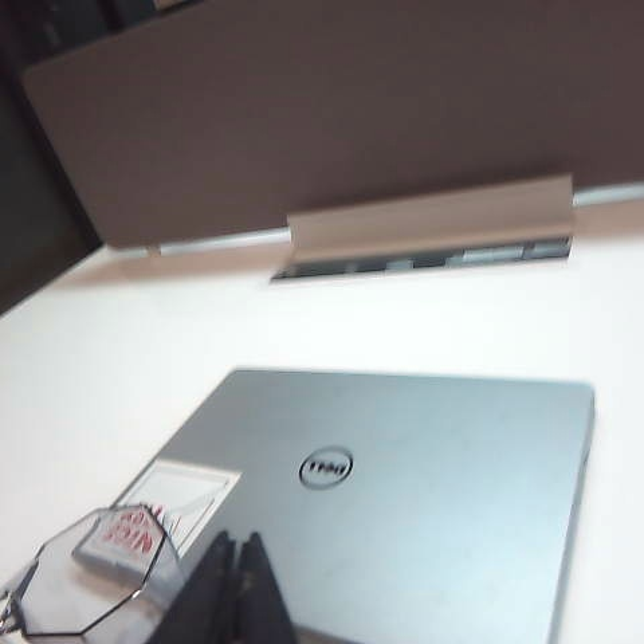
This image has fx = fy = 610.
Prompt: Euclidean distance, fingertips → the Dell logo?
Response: approx. 35.1 centimeters

